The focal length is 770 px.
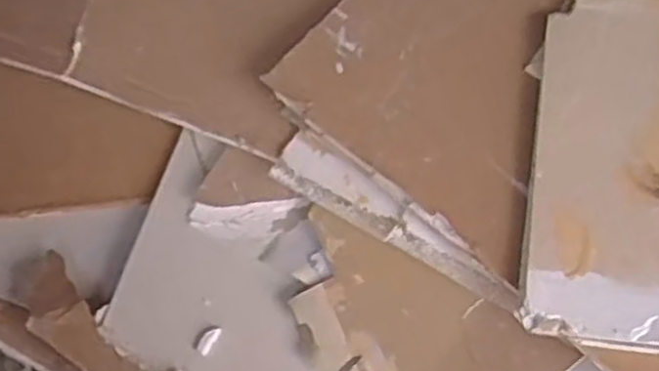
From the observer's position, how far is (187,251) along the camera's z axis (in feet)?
3.241

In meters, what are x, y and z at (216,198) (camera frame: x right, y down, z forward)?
(-0.132, 0.019, 0.998)

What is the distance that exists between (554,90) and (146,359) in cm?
56.0

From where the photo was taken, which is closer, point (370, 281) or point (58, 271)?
point (370, 281)

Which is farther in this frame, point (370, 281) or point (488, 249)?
point (370, 281)

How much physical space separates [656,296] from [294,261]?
42.4 centimetres

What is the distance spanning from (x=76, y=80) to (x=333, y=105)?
359mm

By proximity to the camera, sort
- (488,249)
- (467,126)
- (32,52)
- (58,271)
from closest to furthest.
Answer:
1. (488,249)
2. (467,126)
3. (58,271)
4. (32,52)

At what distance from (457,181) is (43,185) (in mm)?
556

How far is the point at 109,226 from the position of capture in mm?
1070

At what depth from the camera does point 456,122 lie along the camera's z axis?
0.882 m

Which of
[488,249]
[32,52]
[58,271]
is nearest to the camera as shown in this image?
[488,249]

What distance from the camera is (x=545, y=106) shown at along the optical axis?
0.845 meters

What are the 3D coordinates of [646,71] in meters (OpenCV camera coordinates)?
(0.345, -0.127, 0.812)

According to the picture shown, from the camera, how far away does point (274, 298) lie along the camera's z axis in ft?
3.040

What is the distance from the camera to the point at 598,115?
2.680ft

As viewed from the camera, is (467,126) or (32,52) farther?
(32,52)

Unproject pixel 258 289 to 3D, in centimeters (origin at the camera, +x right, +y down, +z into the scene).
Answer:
(-8.0, 12.5, 94.0)

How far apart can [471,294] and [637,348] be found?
0.206m

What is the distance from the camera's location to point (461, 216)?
2.666 feet

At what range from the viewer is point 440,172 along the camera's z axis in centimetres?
84.9

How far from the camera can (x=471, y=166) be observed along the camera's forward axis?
33.49 inches

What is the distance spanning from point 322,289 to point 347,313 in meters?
0.042
